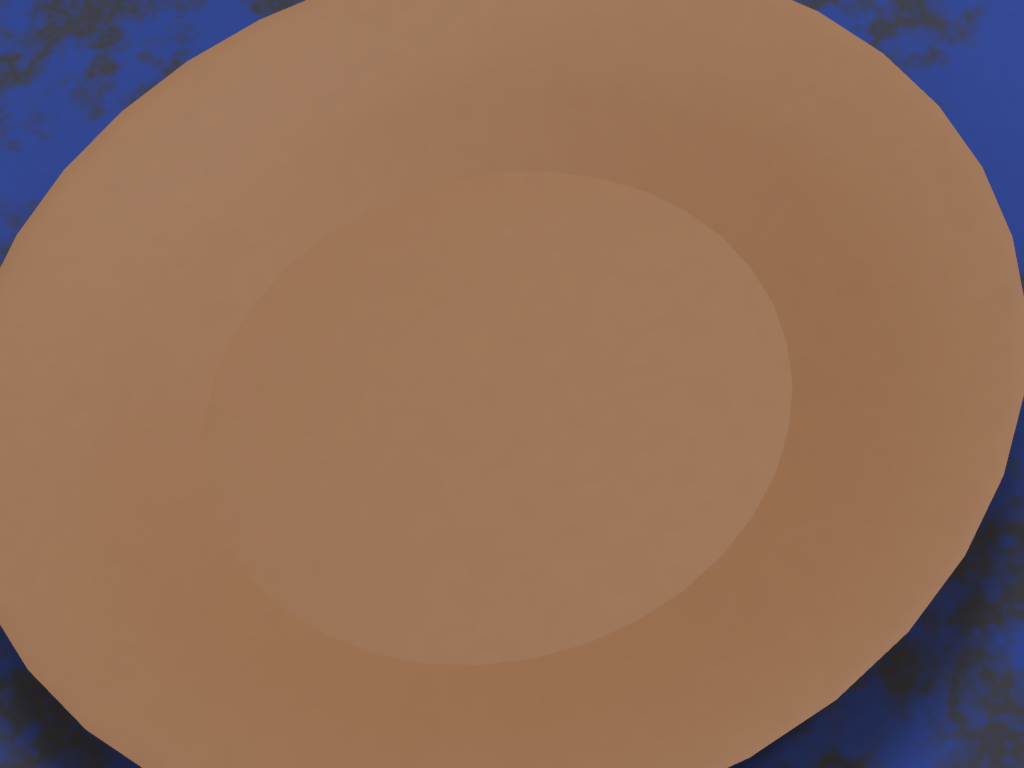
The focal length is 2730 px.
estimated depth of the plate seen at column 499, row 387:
0.473m
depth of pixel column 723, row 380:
0.466m
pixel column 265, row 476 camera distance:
0.470m
